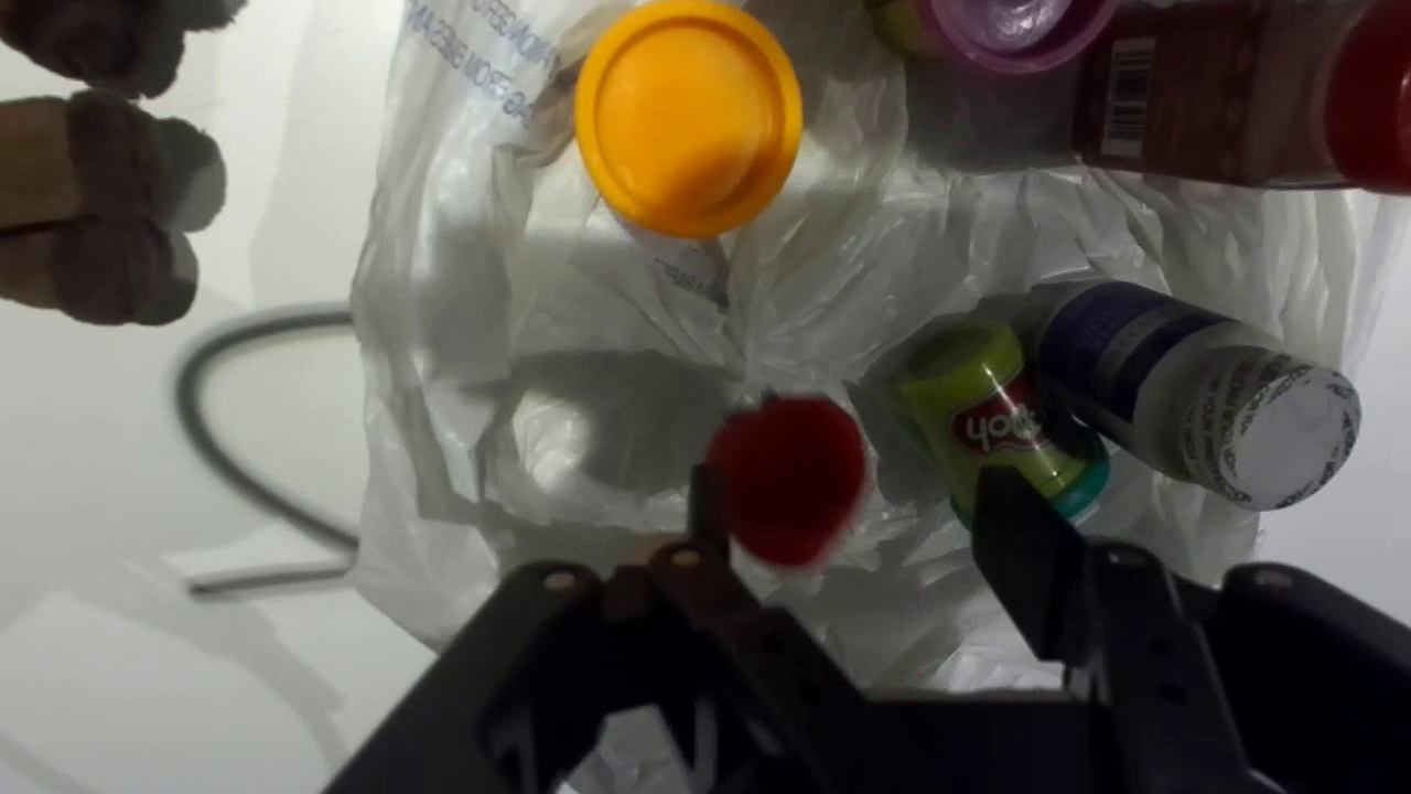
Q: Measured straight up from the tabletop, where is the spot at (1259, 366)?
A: 72mm.
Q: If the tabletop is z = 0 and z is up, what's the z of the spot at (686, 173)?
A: 51mm.
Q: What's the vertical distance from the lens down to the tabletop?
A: 240mm.
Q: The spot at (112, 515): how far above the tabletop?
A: 0mm.
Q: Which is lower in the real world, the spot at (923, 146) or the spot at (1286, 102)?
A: The spot at (923, 146).
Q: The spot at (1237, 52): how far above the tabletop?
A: 60mm.
